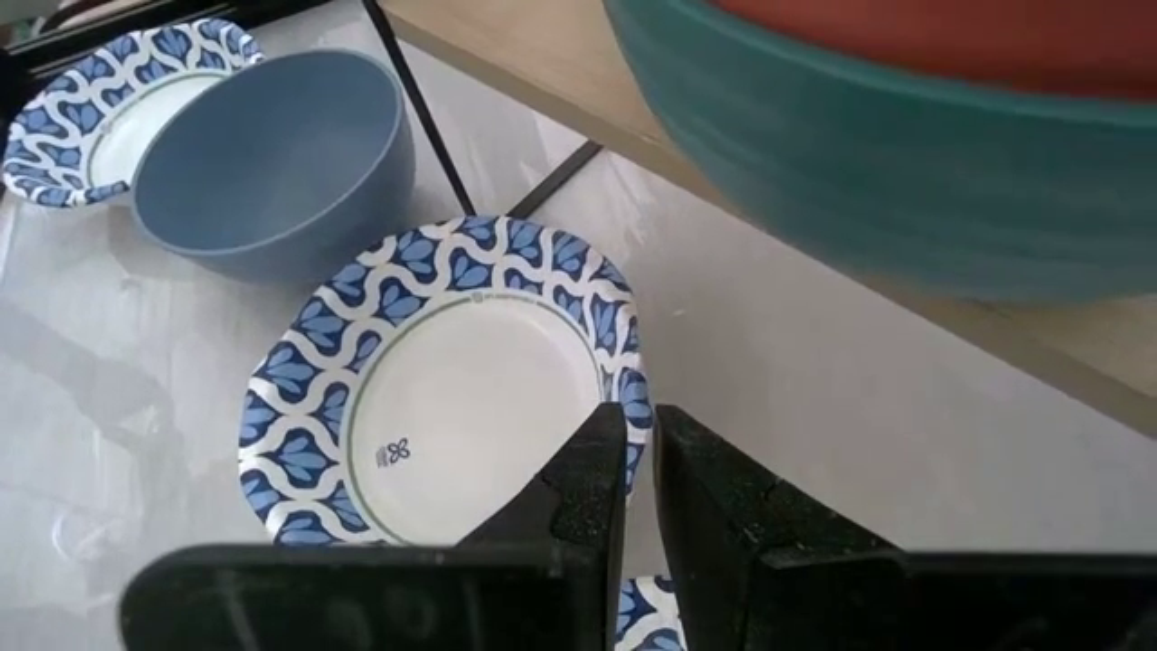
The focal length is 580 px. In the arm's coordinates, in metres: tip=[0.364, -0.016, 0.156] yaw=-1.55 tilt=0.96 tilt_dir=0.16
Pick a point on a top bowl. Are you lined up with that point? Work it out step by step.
Top bowl: pixel (946, 42)
Spot straight below the gripper: (687, 584)
Error right in the image: about 0.040 m
Error up in the image: about 0.017 m
Image right, in the arm's axes = (cos(yaw), sin(yaw)) = (cos(-1.55), sin(-1.55)) = (0.021, -1.000)
Image up, in the arm's axes = (-sin(yaw), cos(yaw)) = (1.000, 0.021)
Move = error right * image right + error up * image up = 0.040 * (0.021, -1.000) + 0.017 * (1.000, 0.021) = (0.018, -0.040) m
Goal = tip + move = (0.364, -0.016) + (0.018, -0.040) = (0.382, -0.056) m
Distance to move = sqrt(0.018^2 + (-0.040)^2) = 0.044 m
Lined up (within 0.02 m)? 0.044 >= 0.02, so no
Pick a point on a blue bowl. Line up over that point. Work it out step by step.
Blue bowl: pixel (275, 181)
Spot straight below the gripper: (687, 584)
Error right in the image: about -0.241 m
Error up in the image: about 0.241 m
Image right, in the arm's axes = (cos(yaw), sin(yaw)) = (cos(-1.55), sin(-1.55)) = (0.021, -1.000)
Image up, in the arm's axes = (-sin(yaw), cos(yaw)) = (1.000, 0.021)
Move = error right * image right + error up * image up = -0.241 * (0.021, -1.000) + 0.241 * (1.000, 0.021) = (0.236, 0.246) m
Goal = tip + move = (0.364, -0.016) + (0.236, 0.246) = (0.600, 0.230) m
Distance to move = sqrt(0.236^2 + 0.246^2) = 0.341 m
Lined up to begin with (within 0.02 m)? 0.341 >= 0.02, so no
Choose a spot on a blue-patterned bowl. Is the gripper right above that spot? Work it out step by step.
Blue-patterned bowl: pixel (476, 315)
Spot straight below the gripper: (687, 584)
Error right in the image: about -0.099 m
Error up in the image: about 0.132 m
Image right, in the arm's axes = (cos(yaw), sin(yaw)) = (cos(-1.55), sin(-1.55)) = (0.021, -1.000)
Image up, in the arm's axes = (-sin(yaw), cos(yaw)) = (1.000, 0.021)
Move = error right * image right + error up * image up = -0.099 * (0.021, -1.000) + 0.132 * (1.000, 0.021) = (0.130, 0.102) m
Goal = tip + move = (0.364, -0.016) + (0.130, 0.102) = (0.494, 0.086) m
Distance to move = sqrt(0.130^2 + 0.102^2) = 0.165 m
Lined up (within 0.02 m)? 0.165 >= 0.02, so no
